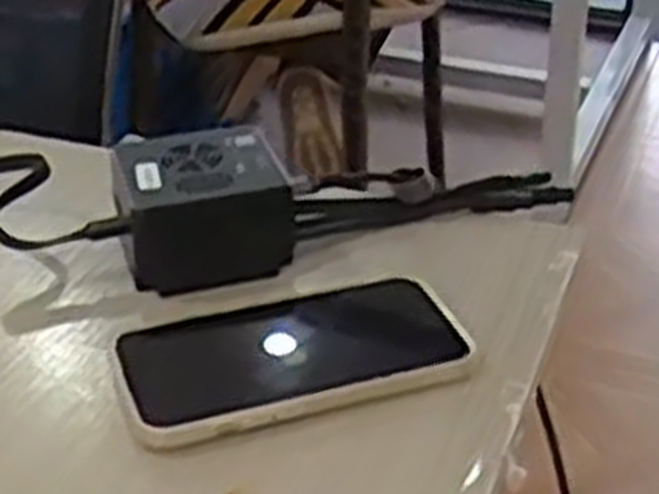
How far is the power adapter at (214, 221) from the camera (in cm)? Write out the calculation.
Opposite edges: (115, 210), (295, 210)
Real size across the view ≈ 8.7 cm
Apparent size = 295 − 115 = 180 px
Focal length ≈ 1220 px
Distance = focal length × real size ÷ apparent size = 1220 × 8.7 ÷ 180 = 59.0 cm
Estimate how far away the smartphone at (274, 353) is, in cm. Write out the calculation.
Opposite edges: (120, 401), (462, 325)
Real size across the view ≈ 14.5 cm
Apparent size = √((462 − 120)² + (401 − 325)²) = 350 px
Distance = focal length × real size ÷ apparent size = 1220 × 14.5 ÷ 350 = 50.5 cm
